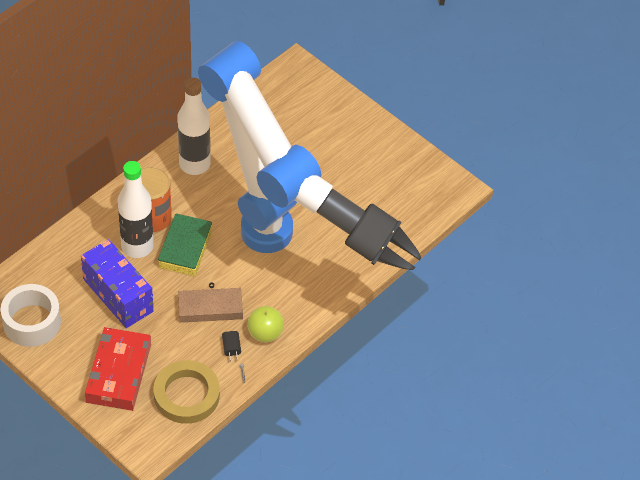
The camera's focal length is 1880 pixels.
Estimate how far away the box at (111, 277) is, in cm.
340.6
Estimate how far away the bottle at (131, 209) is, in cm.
336.1
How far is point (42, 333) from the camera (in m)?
3.32
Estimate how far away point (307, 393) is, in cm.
428.1
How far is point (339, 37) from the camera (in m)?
4.93
